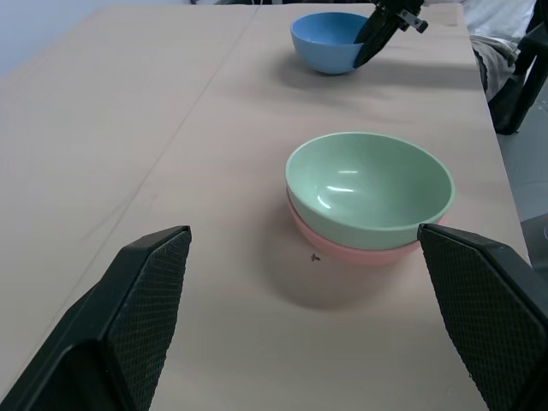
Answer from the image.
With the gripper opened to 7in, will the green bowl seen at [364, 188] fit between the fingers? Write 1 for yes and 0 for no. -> 1
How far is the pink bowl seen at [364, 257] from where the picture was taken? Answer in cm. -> Roughly 23.6cm
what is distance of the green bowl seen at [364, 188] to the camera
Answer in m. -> Roughly 0.321m
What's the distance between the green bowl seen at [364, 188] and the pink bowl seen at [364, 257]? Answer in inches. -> Roughly 4.0in
